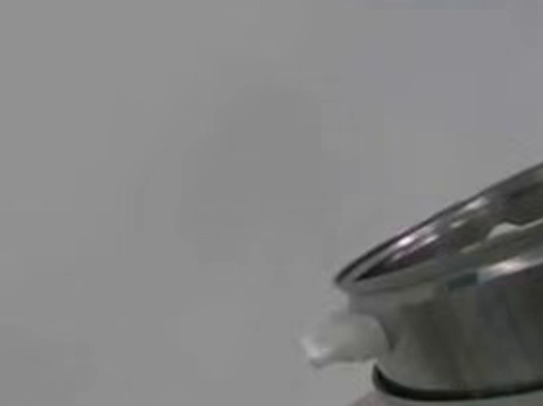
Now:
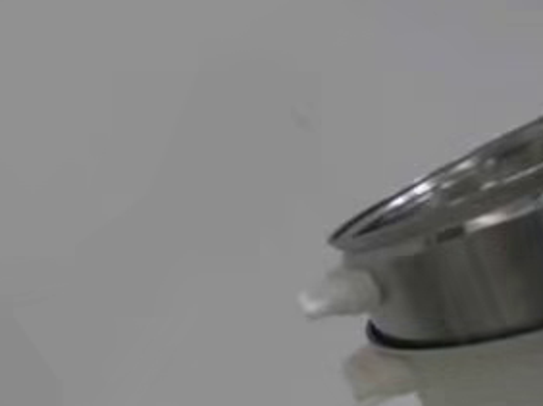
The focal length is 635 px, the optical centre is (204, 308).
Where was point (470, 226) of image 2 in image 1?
[485, 273]
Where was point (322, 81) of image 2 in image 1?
[329, 118]
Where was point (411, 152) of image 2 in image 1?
[419, 191]
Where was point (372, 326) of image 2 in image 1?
[379, 373]
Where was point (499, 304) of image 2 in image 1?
[515, 358]
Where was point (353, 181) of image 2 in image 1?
[360, 219]
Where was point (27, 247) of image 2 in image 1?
[27, 279]
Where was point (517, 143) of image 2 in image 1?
[530, 183]
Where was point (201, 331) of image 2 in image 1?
[202, 369]
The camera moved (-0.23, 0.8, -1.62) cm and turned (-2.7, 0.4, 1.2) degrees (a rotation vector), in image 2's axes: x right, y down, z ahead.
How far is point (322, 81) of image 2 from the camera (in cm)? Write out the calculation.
In image 1: (329, 118)
Lens distortion: small
Without the rotation = (329, 118) rotated by (2.7, -0.4, -1.2) degrees = (322, 83)
Disparity in y = 83 − 81 = 2 px, too small to triangulate
Estimated depth ≈ 68.5 cm
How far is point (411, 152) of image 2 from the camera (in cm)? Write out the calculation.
In image 1: (419, 191)
Lens distortion: small
Without the rotation = (419, 191) rotated by (2.7, -0.4, -1.2) degrees = (413, 156)
Disparity in y = 156 − 152 = 4 px, too small to triangulate
Estimated depth ≈ 69.5 cm
